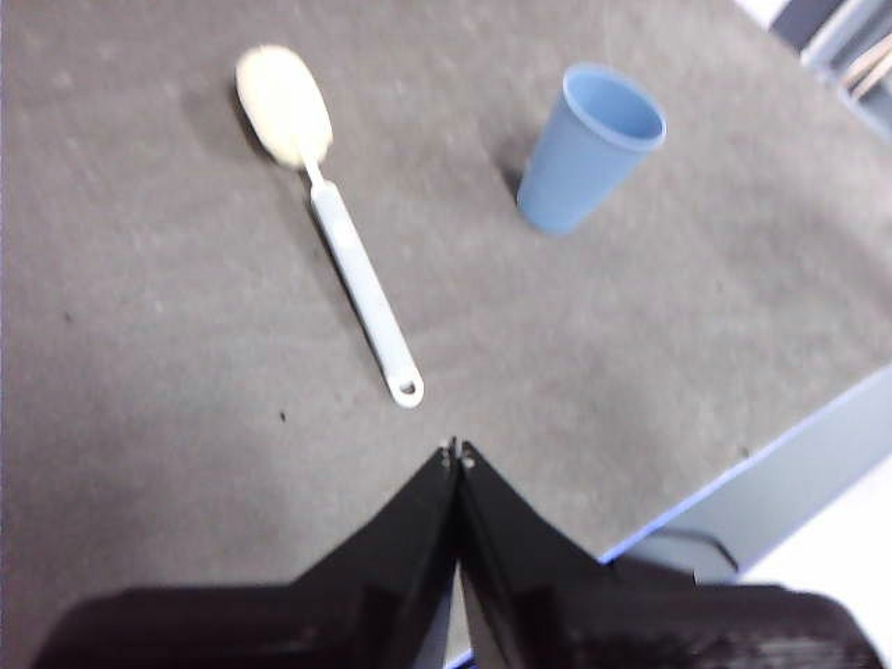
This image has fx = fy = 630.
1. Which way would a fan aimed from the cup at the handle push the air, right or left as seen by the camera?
Left.
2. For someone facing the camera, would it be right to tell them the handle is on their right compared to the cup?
Yes.
